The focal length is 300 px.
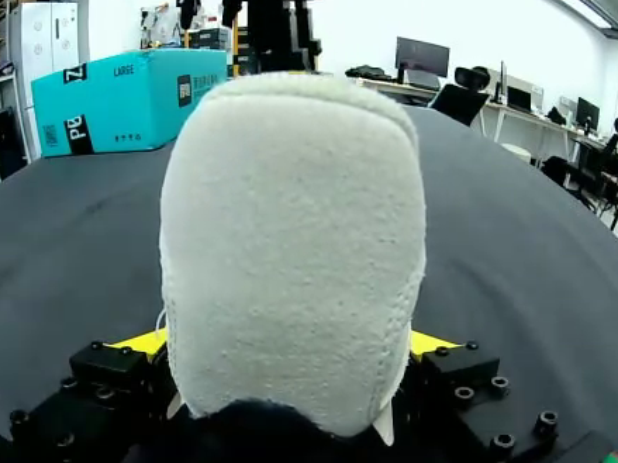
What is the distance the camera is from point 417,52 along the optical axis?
255.9 cm

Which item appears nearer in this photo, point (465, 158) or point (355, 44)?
point (465, 158)

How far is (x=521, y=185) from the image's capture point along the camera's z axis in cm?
35.5

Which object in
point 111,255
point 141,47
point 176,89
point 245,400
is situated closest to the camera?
point 245,400

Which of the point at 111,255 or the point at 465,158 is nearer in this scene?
the point at 111,255

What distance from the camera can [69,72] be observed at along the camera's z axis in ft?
1.007

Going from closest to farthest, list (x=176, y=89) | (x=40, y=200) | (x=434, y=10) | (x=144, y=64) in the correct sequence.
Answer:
1. (x=40, y=200)
2. (x=144, y=64)
3. (x=176, y=89)
4. (x=434, y=10)

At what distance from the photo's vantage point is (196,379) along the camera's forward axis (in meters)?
0.056

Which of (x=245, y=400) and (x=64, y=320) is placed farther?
(x=64, y=320)

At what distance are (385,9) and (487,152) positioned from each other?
116.24 inches

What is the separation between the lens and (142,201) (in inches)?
9.98

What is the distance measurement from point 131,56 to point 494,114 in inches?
134.27

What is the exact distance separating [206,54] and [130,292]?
55.4 centimetres

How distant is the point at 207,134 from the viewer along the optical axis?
53 millimetres

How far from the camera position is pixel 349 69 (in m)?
2.571

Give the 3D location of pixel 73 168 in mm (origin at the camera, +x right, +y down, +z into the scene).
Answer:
(-349, -91, 334)

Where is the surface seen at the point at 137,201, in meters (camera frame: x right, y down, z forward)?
(-0.167, -0.028, 0.255)

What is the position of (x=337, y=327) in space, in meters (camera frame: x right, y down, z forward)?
(0.006, 0.018, 0.055)

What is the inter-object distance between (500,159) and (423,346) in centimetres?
51.7

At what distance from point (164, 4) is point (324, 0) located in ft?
6.112

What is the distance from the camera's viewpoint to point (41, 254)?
0.171m

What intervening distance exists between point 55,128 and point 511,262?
663 millimetres

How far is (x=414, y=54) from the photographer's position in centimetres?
256.9
